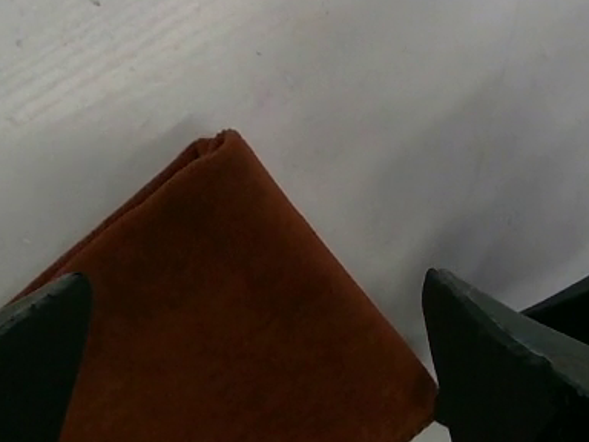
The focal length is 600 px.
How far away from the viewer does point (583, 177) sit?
307 millimetres

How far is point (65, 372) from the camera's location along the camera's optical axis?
131 mm

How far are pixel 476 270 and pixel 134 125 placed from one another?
17.2 centimetres

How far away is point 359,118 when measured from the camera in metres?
0.256

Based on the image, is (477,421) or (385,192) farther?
(385,192)

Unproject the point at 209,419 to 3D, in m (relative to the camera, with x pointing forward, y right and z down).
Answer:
(0.236, -0.033, 0.076)

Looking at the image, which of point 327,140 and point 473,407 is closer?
point 473,407

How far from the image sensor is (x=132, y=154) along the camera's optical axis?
0.732 feet

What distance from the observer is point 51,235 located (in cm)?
21.6

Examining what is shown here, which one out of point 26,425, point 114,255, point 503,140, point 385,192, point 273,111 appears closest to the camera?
point 26,425

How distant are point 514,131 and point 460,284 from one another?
0.595 ft

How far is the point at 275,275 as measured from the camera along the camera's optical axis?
0.233 m

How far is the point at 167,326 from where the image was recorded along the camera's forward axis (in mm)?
224

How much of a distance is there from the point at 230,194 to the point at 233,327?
5.3cm

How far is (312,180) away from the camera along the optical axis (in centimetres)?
25.1

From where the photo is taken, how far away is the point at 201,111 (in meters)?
0.230

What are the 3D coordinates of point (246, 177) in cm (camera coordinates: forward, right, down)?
(21.8, -1.8, -1.6)

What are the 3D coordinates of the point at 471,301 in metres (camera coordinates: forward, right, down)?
(0.118, 0.034, 0.015)

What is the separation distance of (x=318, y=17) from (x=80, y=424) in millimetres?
181

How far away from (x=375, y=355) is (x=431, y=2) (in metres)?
0.156

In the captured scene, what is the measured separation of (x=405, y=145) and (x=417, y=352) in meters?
0.096

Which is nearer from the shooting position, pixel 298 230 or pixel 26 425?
pixel 26 425

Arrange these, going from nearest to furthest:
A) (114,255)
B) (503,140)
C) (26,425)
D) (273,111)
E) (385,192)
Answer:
(26,425), (114,255), (273,111), (385,192), (503,140)
